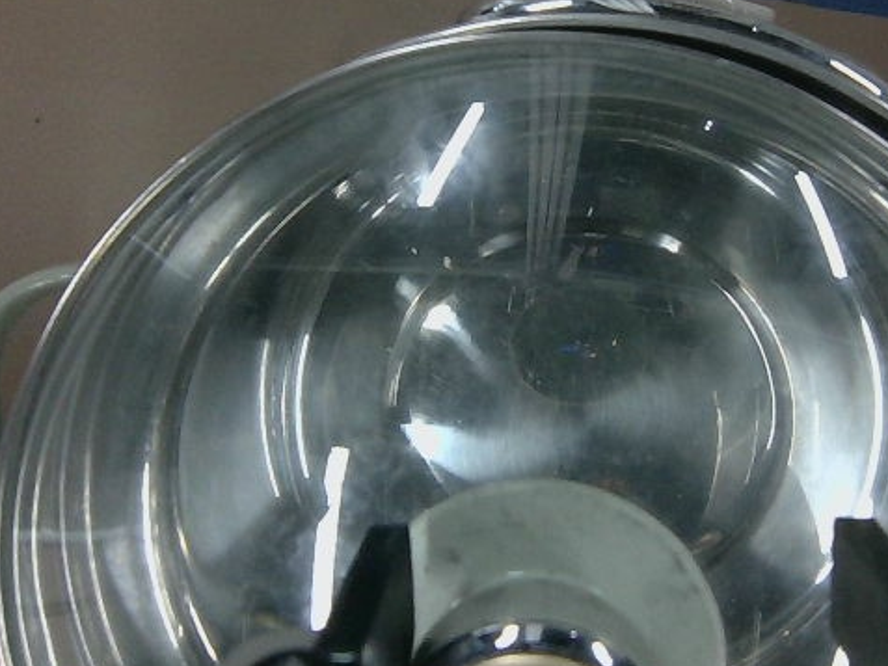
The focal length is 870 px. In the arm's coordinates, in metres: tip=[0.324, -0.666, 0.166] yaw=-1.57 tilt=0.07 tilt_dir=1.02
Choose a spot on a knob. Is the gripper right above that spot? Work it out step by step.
Knob: pixel (553, 579)
Going straight down, the gripper lands at: (620, 553)
Error right in the picture ≈ -0.012 m
Error up in the picture ≈ 0.001 m
Picture right, in the arm's axes = (cos(yaw), sin(yaw)) = (cos(-1.57), sin(-1.57)) = (0.001, -1.000)
Picture up, in the arm's axes = (-sin(yaw), cos(yaw)) = (1.000, 0.001)
Move = error right × picture right + error up × picture up = -0.012 × (0.001, -1.000) + 0.001 × (1.000, 0.001) = (0.001, 0.012) m
Goal = tip + move = (0.324, -0.666) + (0.001, 0.012) = (0.325, -0.654) m
Distance to move = √(0.001² + 0.012²) = 0.012 m
Lined up (within 0.02 m)? 0.012 < 0.02, so yes
